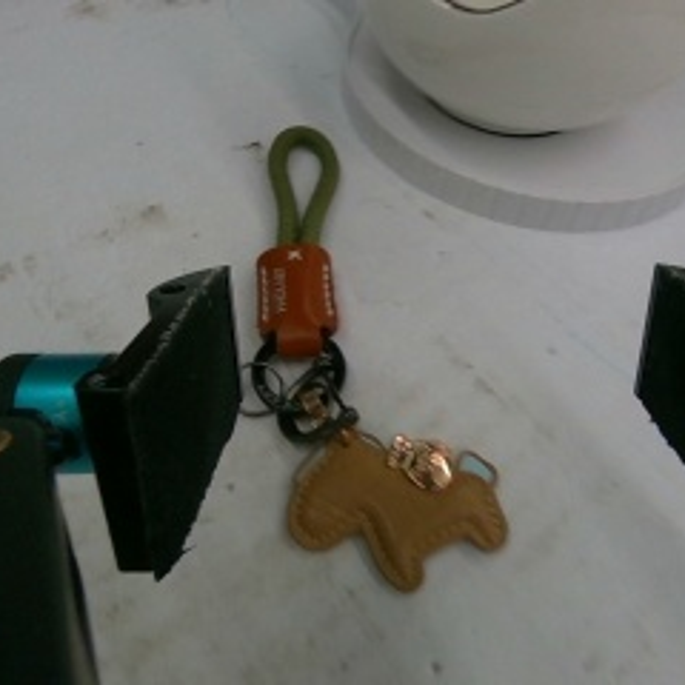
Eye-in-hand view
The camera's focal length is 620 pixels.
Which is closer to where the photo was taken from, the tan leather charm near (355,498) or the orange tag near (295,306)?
the tan leather charm
